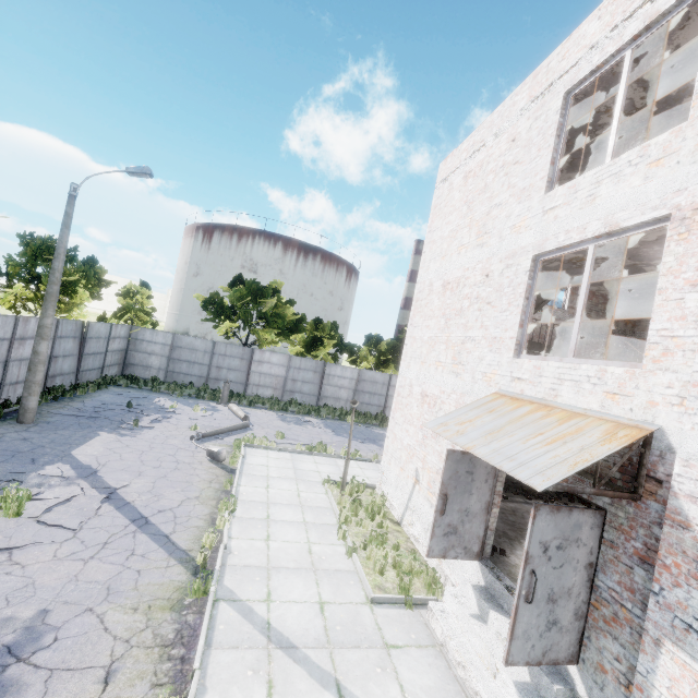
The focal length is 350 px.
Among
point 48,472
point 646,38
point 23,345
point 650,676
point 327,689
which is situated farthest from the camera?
point 23,345

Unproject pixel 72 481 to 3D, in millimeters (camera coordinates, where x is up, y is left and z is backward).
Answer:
(-3563, 7433, -9383)

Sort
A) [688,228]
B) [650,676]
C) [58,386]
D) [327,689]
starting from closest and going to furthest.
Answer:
[650,676]
[688,228]
[327,689]
[58,386]

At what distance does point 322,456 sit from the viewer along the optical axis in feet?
52.0

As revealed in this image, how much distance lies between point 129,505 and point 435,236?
40.0 feet

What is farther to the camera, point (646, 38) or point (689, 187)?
point (646, 38)

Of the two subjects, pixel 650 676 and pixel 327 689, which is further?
pixel 327 689

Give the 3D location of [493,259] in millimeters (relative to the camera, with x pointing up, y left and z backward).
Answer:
(2232, -3584, -8656)

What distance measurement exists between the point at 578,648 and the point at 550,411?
326 cm

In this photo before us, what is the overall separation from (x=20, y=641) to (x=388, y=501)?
30.1 feet

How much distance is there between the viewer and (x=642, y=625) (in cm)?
421

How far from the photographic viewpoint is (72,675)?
4.56 m

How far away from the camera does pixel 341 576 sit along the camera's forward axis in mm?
7664

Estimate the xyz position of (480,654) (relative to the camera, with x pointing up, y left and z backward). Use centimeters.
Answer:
(-507, -218, -579)

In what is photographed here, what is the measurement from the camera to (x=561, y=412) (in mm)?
5609

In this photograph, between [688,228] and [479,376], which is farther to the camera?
[479,376]

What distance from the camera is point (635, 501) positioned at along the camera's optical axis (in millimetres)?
4551

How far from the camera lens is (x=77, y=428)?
13352 mm

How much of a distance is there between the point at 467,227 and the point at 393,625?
32.3 ft

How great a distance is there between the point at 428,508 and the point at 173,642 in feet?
20.5

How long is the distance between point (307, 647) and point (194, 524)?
4243 millimetres

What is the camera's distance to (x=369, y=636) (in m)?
6.17

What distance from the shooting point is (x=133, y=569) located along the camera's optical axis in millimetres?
6633
